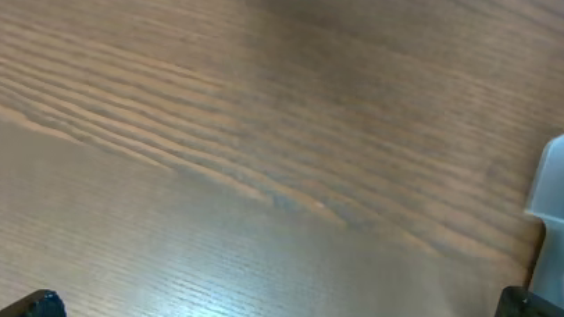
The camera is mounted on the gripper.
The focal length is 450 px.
Operator: I need the actual distance from the point at (556, 209) to the point at (84, 85), not the on-screen one.
[a] 183 millimeters
[b] 370 millimeters
Robot: [b]
Operator: I need the actual distance from the point at (442, 184) to the point at (115, 305), not the on-screen one.
[a] 584 millimeters
[b] 266 millimeters
Robot: [b]
Operator: I need the actual distance from the point at (256, 127) to the point at (342, 81), not the on-screen one.
[a] 76 millimeters
[b] 332 millimeters
[c] 159 millimeters
[d] 695 millimeters
Robot: [a]
Operator: Compute the depth of the point at (342, 81) in camera coordinates.
[a] 164 millimeters
[b] 352 millimeters
Robot: [b]
Operator: In this picture, how far from the camera is the point at (442, 184)?
[a] 99 millimeters
[b] 656 millimeters
[c] 186 millimeters
[d] 349 millimeters
Robot: [d]
Operator: Does the gap between the lens and the point at (115, 305) exceed 600 millimeters?
[a] No
[b] Yes
Robot: [a]
Operator: From the camera, how far is the point at (556, 209)?
[a] 544 millimeters
[b] 884 millimeters
[c] 206 millimeters
[d] 335 millimeters
Robot: [d]
Operator: Tell me the distance from the camera to the point at (84, 85).
[a] 489 millimeters
[b] 249 millimeters
[c] 349 millimeters
Robot: [c]
